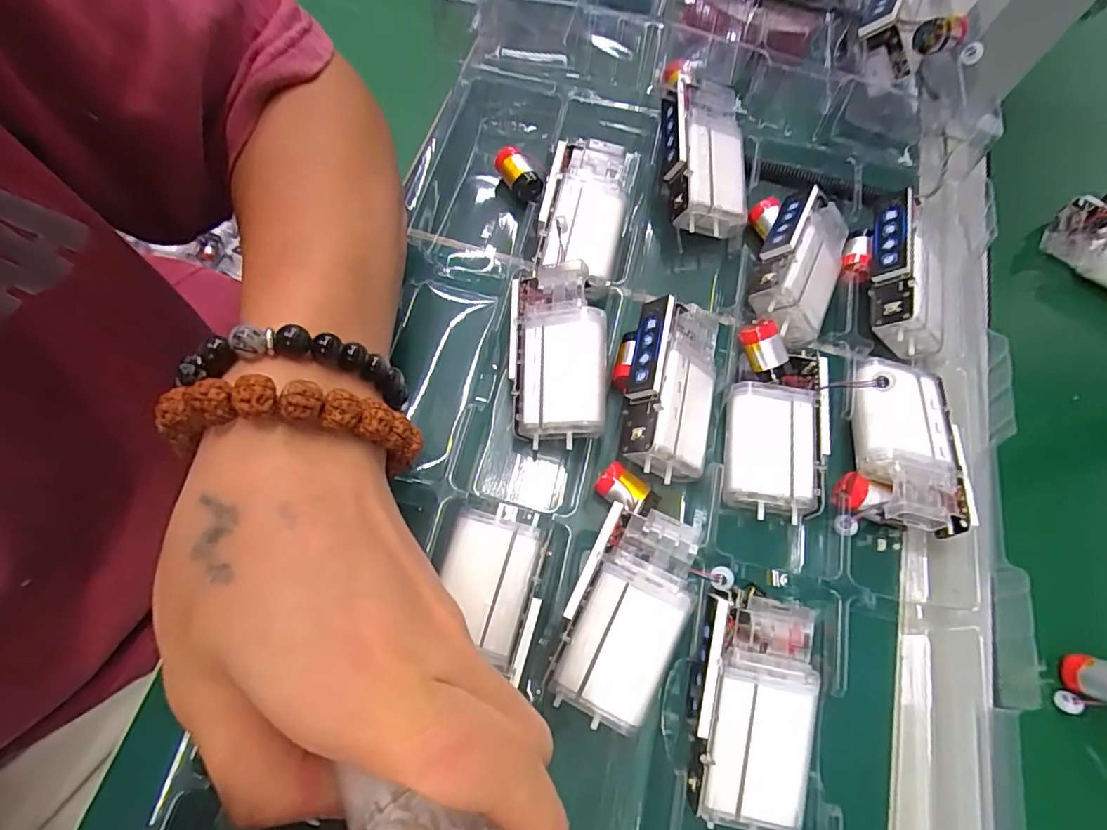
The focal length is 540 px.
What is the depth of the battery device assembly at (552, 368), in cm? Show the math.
Opposite edges: (574, 263), (568, 450)
True span ≈ 8.8 cm
Span in the image = √((574 - 568)² + (450 - 263)²) = 187 px
Distance from the camera = focal length × true span / span in the image = 540 × 8.8 / 187 = 25.4 cm
